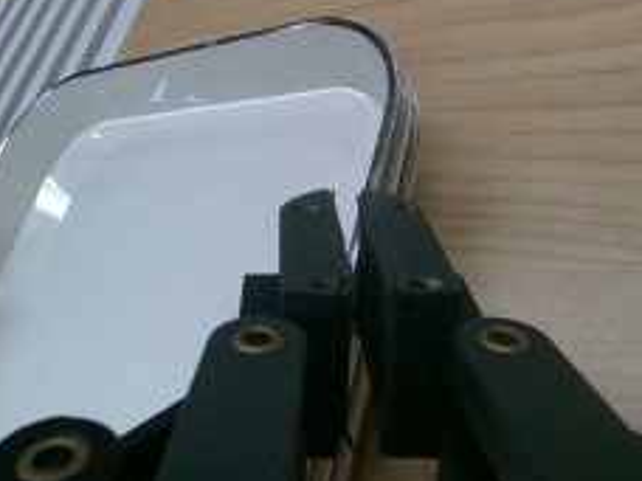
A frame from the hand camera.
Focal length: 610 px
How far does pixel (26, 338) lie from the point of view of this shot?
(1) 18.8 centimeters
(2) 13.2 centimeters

(1)

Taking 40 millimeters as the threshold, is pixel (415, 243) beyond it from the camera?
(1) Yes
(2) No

(1)

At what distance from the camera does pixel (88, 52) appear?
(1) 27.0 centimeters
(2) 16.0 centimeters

(1)

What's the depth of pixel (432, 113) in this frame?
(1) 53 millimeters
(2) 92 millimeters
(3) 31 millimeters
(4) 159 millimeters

(4)

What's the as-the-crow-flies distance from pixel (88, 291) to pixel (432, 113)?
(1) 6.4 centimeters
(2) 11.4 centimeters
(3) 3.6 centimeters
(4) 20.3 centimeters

(2)

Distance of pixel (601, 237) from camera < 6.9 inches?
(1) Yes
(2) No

(1)

